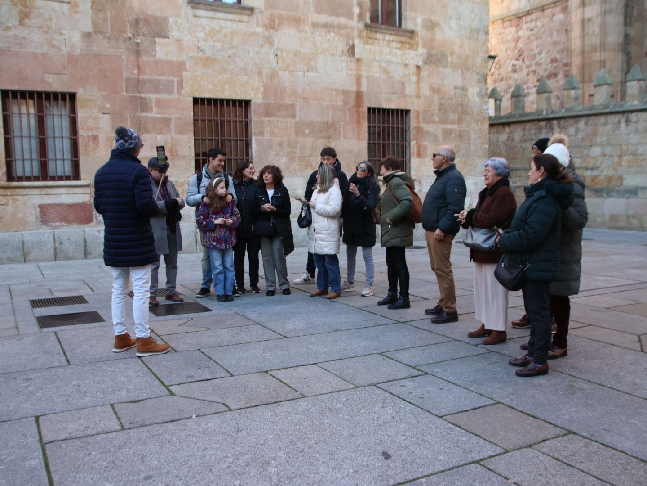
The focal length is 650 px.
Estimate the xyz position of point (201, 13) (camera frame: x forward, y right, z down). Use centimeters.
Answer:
(1270, -238, -450)

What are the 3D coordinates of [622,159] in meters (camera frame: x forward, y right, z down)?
(17.07, 7.90, -2.19)

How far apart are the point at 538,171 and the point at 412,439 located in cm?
235

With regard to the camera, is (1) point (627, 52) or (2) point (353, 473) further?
(1) point (627, 52)

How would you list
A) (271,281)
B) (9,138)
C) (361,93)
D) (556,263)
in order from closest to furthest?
1. (556,263)
2. (271,281)
3. (9,138)
4. (361,93)

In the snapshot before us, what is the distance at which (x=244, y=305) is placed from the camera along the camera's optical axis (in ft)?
25.3

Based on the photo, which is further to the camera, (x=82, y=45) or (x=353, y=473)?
(x=82, y=45)

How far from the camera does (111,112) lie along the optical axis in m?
12.0

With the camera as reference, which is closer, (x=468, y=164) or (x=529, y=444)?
(x=529, y=444)

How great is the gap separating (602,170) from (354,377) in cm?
1494

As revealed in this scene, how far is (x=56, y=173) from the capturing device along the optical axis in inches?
467

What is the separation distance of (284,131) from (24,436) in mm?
10575

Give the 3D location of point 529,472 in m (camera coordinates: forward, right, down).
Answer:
(3.36, 1.07, 1.19)

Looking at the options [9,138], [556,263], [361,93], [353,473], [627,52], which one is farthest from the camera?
[627,52]

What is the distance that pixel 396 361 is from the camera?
534cm

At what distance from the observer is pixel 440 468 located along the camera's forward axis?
3.40 meters

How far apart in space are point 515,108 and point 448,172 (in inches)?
569

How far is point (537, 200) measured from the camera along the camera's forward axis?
4.91 m

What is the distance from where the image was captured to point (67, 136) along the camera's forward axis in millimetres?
11899

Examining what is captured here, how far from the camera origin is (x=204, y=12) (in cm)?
1272

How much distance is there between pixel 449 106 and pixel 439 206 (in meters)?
10.1

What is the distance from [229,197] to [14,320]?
2729mm

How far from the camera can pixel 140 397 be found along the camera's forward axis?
14.8ft
